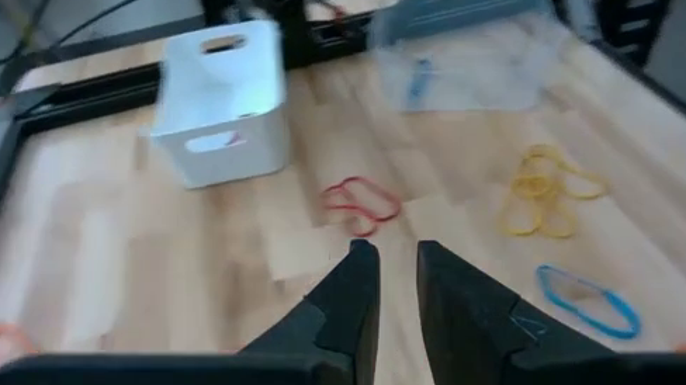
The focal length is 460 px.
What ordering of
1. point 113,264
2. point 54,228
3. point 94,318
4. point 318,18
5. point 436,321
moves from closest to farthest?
point 436,321 → point 94,318 → point 113,264 → point 54,228 → point 318,18

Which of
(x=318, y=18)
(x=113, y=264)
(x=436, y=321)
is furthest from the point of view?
(x=318, y=18)

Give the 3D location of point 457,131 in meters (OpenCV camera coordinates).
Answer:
(0.125, -0.067, 0.491)

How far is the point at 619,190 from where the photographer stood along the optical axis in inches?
16.11

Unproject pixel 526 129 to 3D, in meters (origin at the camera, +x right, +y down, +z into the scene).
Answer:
(0.197, -0.067, 0.479)

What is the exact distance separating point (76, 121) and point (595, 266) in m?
0.61

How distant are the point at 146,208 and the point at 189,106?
13.8cm

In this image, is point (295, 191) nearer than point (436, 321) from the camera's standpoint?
No

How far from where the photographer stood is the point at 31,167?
1.773 feet

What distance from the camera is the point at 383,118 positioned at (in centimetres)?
52.2

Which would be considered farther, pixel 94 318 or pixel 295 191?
pixel 295 191

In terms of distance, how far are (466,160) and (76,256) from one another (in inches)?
15.35

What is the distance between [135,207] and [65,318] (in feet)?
0.41

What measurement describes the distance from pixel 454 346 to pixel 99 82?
0.67 meters

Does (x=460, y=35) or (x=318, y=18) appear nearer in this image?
(x=460, y=35)

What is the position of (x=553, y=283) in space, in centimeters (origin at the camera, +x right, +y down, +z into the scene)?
(16.7, 7.2, 35.7)

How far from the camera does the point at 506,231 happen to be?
0.40 metres

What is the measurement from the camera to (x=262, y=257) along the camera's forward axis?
1.349ft

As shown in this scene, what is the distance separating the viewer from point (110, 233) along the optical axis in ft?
1.49

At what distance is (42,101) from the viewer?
1.971 feet

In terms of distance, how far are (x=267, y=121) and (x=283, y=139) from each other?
35 mm

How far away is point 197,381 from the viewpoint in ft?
0.12

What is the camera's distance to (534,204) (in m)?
0.41
